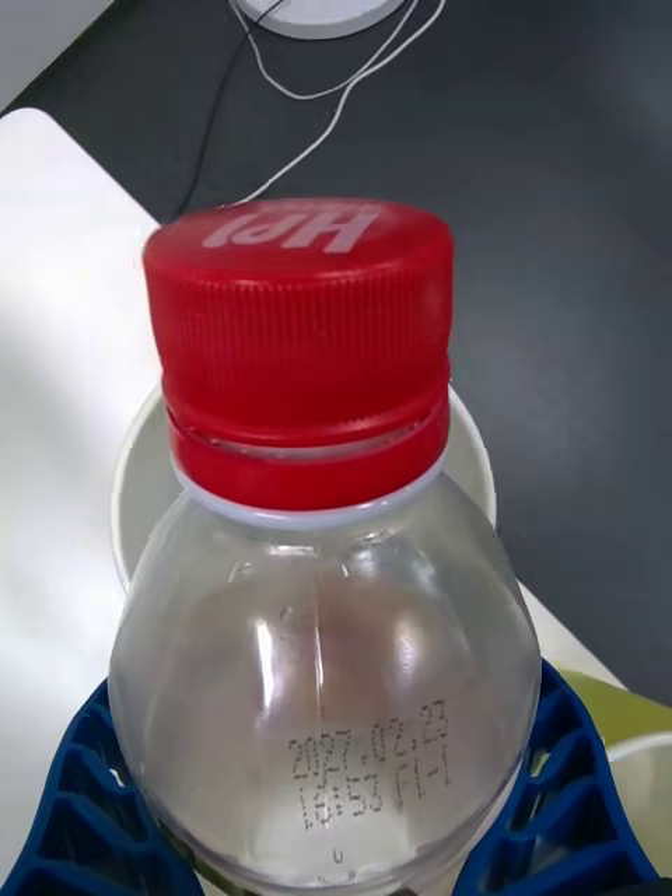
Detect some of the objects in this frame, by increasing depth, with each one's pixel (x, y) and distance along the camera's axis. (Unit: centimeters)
- white bowl: [144, 482], 32.4 cm
- white round base: [294, 18], 140.3 cm
- black cable: [193, 184], 141.9 cm
- white cable: [234, 6], 148.0 cm

